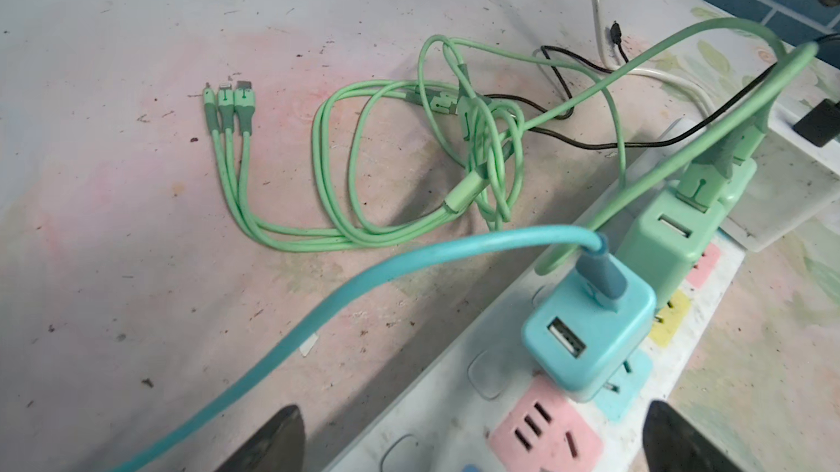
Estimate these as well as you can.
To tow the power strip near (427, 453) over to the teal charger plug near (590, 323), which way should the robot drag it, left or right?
Right.
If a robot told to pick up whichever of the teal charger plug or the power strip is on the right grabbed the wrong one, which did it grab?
The power strip.
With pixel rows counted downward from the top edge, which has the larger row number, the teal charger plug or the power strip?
The power strip.
